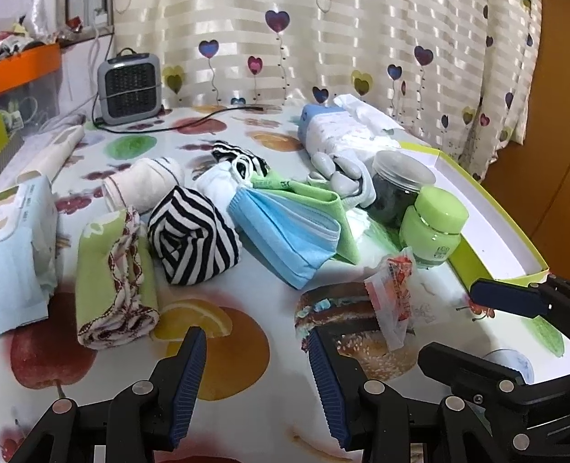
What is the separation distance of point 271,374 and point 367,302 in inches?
3.69

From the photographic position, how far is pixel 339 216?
185 mm

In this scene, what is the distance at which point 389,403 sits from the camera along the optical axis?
6.7 cm

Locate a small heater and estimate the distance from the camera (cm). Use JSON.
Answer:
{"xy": [129, 87], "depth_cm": 40.3}

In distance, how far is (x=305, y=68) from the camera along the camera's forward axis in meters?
0.655

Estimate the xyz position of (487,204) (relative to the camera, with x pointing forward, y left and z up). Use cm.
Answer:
(33.9, -30.4, 4.8)

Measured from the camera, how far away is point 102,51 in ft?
1.536

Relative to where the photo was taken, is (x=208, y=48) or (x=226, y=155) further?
(x=208, y=48)

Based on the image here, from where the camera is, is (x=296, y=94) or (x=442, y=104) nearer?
(x=296, y=94)

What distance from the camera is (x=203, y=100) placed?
0.611 meters

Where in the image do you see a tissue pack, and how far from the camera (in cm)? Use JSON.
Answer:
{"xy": [341, 129], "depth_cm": 30.3}

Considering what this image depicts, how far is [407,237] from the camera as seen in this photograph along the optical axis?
0.806 ft

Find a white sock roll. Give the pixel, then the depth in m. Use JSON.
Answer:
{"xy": [145, 181], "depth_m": 0.223}

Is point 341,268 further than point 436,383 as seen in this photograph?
Yes

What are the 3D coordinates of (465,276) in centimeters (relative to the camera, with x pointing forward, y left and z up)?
(23.1, -17.7, -3.8)

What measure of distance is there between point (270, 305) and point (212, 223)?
6.9 centimetres

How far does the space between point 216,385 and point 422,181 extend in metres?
0.245

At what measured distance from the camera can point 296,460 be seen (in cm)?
11.2

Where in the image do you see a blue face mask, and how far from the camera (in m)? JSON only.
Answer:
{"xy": [285, 234], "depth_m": 0.192}

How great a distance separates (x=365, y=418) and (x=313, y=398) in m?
0.088

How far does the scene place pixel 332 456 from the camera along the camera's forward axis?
11.5 centimetres

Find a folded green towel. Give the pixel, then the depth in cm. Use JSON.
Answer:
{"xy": [115, 280], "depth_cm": 13.9}
